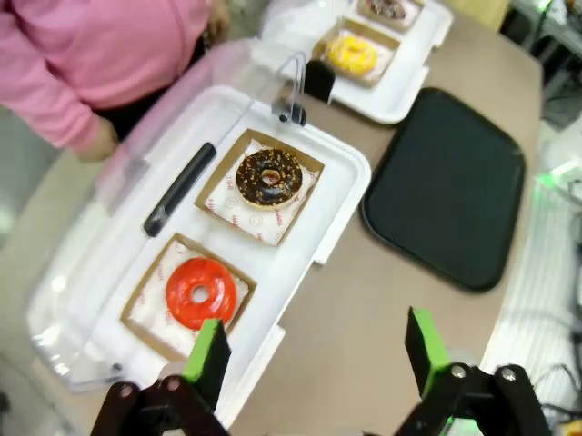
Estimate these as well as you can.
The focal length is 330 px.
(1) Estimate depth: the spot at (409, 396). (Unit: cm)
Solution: Roughly 39.6 cm from the viewpoint.
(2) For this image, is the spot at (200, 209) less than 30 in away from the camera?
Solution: Yes.
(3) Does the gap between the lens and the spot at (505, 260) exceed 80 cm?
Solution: No.
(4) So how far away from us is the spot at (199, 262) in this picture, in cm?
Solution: Looks like 40.1 cm.
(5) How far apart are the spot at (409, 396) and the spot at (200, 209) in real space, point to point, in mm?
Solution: Roughly 400 mm in a straight line.
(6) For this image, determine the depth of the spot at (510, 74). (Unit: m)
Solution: I'd estimate 0.620 m.
